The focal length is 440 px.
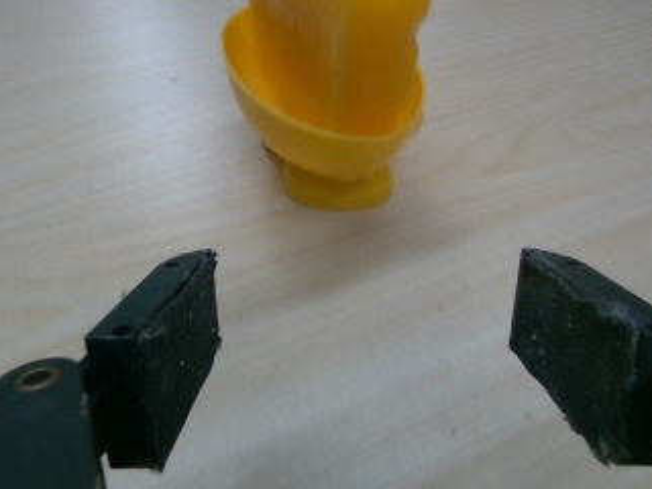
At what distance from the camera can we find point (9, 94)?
25.9 centimetres

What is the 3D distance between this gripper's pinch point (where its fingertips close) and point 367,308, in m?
0.060

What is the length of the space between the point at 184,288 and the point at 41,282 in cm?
12.4

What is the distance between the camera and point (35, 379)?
2.55 inches

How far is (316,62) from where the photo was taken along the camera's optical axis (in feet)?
0.493

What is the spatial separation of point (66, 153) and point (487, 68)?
268mm

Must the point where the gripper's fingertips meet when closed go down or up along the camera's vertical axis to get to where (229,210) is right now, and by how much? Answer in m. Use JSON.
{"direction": "up", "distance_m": 0.023}

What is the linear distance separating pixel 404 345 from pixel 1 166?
0.210m

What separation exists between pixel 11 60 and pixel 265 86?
0.208 meters

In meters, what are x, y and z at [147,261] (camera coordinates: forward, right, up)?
(0.181, -0.073, -0.007)

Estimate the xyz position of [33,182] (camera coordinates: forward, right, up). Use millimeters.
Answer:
(210, -138, 29)

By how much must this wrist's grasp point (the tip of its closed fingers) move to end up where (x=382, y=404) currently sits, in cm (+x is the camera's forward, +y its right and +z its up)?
(3.2, 0.7, -4.5)

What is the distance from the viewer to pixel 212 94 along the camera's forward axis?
267mm

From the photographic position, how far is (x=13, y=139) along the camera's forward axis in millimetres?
231

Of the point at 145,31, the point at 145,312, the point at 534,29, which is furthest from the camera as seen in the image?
the point at 534,29

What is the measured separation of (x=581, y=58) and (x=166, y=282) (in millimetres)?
355

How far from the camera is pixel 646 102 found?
0.928 ft

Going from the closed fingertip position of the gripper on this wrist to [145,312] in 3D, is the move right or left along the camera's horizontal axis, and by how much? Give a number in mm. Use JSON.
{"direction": "left", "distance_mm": 41}

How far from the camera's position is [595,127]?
10.29 inches

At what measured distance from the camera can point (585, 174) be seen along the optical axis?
23.1 centimetres

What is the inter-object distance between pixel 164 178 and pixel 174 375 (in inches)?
6.23

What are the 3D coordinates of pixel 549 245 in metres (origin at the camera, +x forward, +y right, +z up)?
(0.196, 0.100, -0.001)

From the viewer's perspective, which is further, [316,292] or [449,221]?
[449,221]

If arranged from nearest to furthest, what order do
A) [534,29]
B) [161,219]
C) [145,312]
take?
1. [145,312]
2. [161,219]
3. [534,29]

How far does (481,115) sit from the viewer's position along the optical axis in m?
0.264

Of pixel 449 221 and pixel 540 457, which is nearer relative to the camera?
pixel 540 457

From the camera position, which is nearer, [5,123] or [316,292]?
[316,292]
